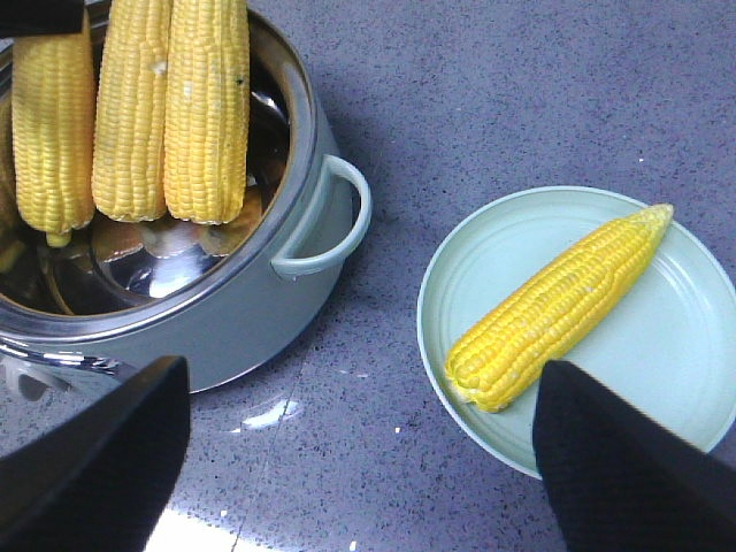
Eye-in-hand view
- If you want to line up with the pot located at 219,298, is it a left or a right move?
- left
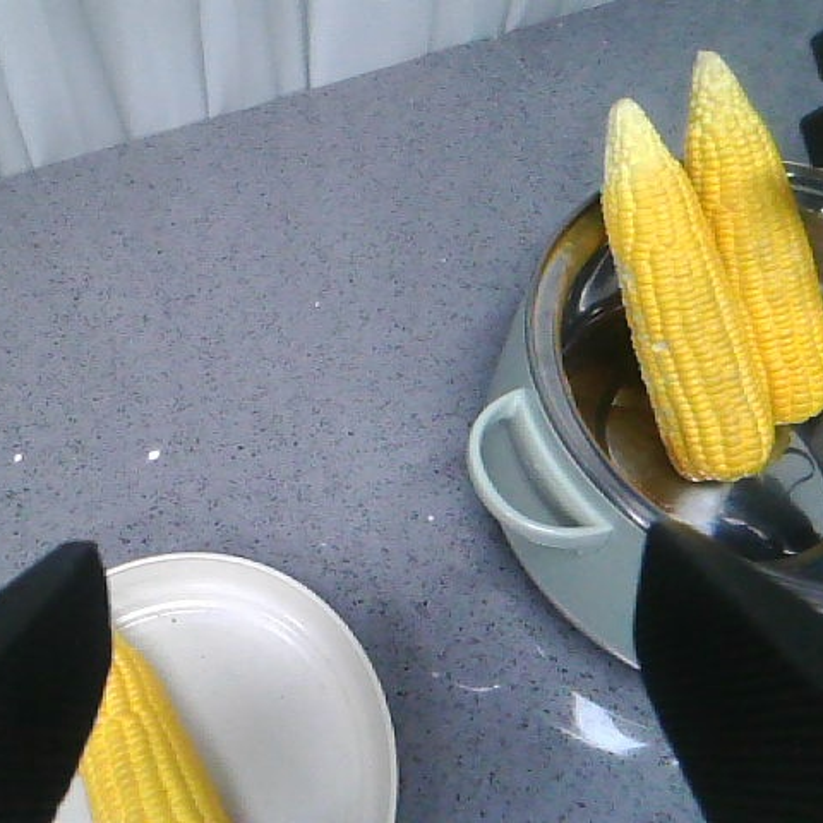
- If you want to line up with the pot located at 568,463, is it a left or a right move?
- right
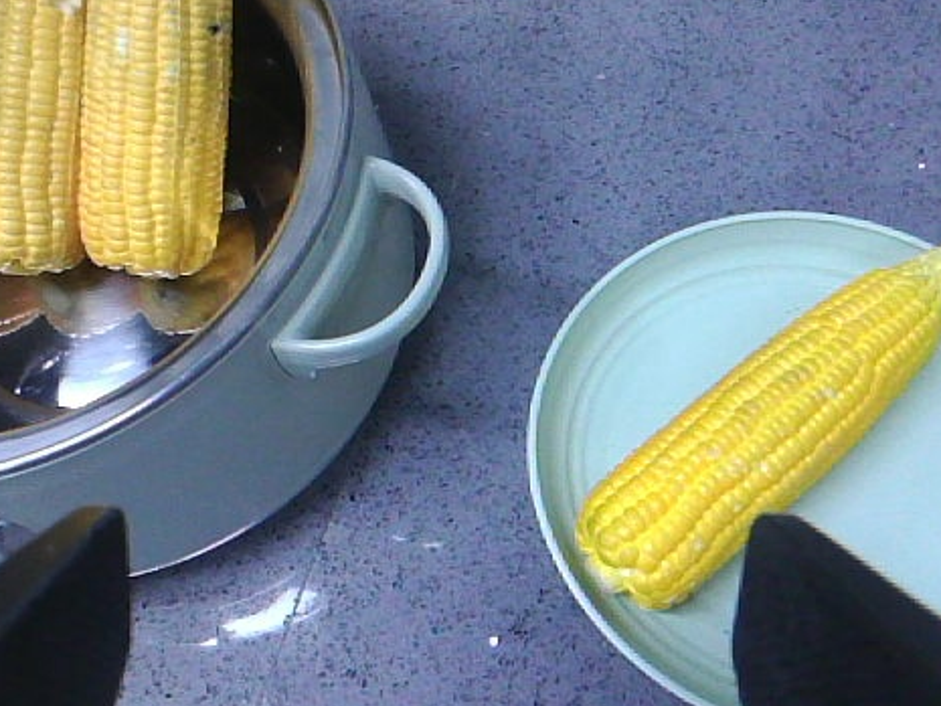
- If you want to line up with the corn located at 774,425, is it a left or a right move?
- right
